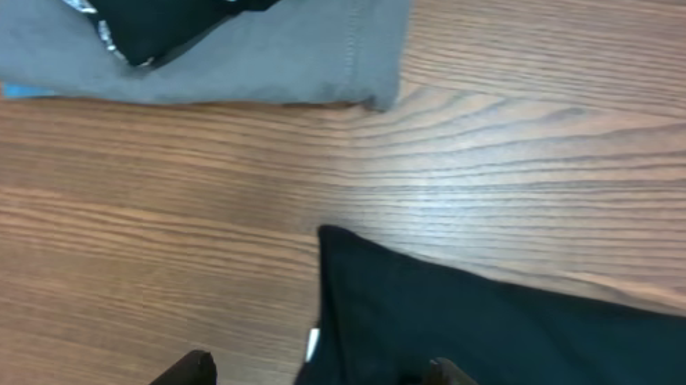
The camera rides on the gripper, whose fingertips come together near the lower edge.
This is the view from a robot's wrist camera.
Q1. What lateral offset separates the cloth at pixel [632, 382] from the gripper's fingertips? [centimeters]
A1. 22.1 centimetres to the right.

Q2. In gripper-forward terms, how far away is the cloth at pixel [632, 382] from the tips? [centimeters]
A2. 16.1 centimetres.

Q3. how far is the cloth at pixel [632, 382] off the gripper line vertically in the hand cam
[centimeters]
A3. 17.3 centimetres down.

